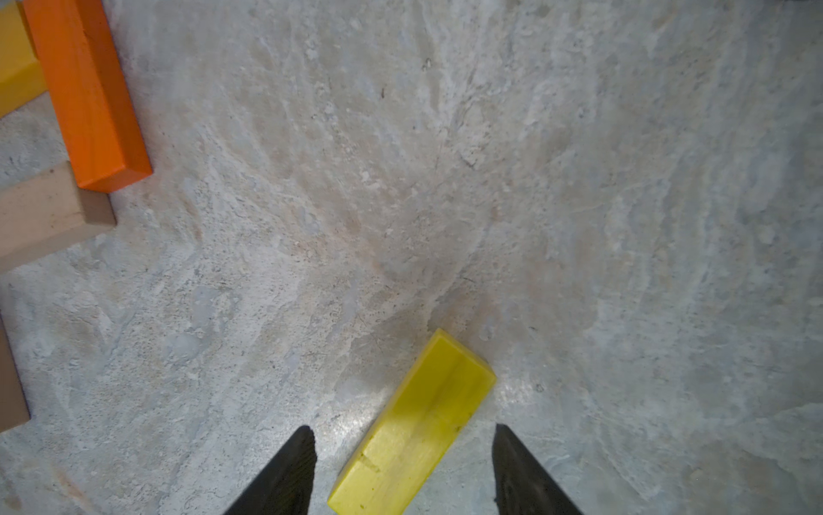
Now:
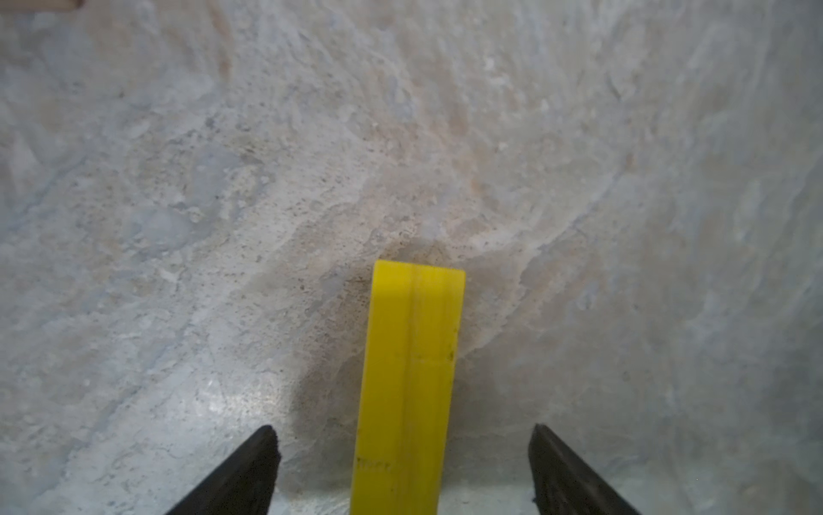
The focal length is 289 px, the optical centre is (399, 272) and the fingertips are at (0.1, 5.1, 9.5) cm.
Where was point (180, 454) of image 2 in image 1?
[222, 494]
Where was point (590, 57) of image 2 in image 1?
[441, 145]
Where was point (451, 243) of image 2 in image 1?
[368, 312]
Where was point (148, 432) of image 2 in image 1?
[200, 482]
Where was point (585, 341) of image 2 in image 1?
[495, 365]
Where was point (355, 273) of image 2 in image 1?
[306, 349]
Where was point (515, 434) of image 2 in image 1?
[454, 450]
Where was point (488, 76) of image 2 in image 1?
[366, 185]
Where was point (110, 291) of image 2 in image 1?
[163, 393]
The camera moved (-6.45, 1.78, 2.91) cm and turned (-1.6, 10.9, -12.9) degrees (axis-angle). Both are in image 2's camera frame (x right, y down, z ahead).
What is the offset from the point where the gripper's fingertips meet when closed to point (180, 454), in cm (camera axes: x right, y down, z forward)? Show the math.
In image 1: (222, 494)
Lens distortion: small
With the camera's turn undone = (222, 494) rotated by (1.6, -10.9, 12.9) degrees = (86, 460)
Shift in x = 86 - 180 = -94 px
Pixels from centre = 86 - 399 = -313 px
Depth = (focal length * move right - pixels from centre * move ahead) / shift = (289 * (-6.45) - (-313) * 2.91) / (-94) = (-1864.05 - (-910.83)) / (-94) = -953.22 / (-94) = 10.1 cm
Right of the camera ≈ -7.7 cm
Down from the camera ≈ 5.9 cm
From the fingertips = (right, down, depth) - fingertips = (-7.7, 5.9, 10.1) - (0.1, 5.1, 9.5) = (-7.8, 0.8, 0.6) cm
Would closing now pinch that exact spot? no
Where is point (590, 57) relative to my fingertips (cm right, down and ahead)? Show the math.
In image 1: (441, 145)
Lens distortion: small
With the camera's turn undone = (441, 145) rotated by (1.6, -10.9, 12.9) degrees = (414, 144)
Shift in x = 414 - 590 = -176 px
Pixels from centre = 414 - 399 = 15 px
Depth = (focal length * move right - pixels from centre * move ahead) / shift = (289 * (-6.45) - 15 * 2.91) / (-176) = (-1864.05 - 43.65) / (-176) = -1907.7 / (-176) = 10.8 cm
Right of the camera ≈ 7.2 cm
Down from the camera ≈ -7.5 cm
From the fingertips = (right, down, depth) - fingertips = (7.2, -7.5, 10.8) - (0.1, 5.1, 9.5) = (7.1, -12.6, 1.3) cm
Would closing now pinch that exact spot? no
